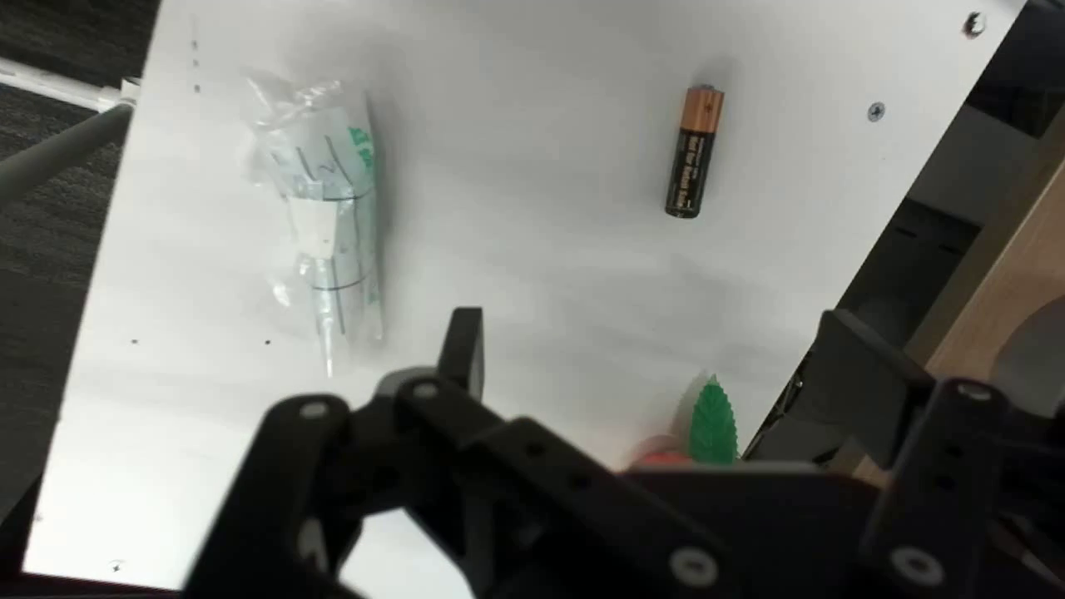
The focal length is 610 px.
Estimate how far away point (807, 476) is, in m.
0.095
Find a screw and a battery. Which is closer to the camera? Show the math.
Screw: pixel (693, 566), depth: about 6.7 cm
Battery: pixel (704, 101), depth: about 23.1 cm
Depths: 6.7 < 23.1
Closer to the camera: screw
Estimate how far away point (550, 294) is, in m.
0.259
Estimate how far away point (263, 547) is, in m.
0.077
